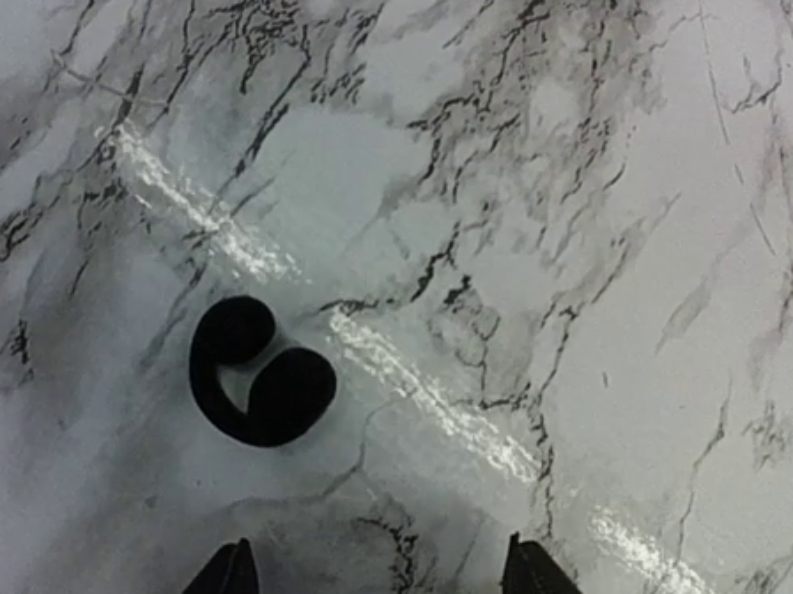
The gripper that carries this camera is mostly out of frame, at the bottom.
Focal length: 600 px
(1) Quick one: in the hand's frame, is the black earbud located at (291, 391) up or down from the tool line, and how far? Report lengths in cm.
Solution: up by 2.7 centimeters
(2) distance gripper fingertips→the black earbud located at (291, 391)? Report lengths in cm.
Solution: ~3.5 centimeters
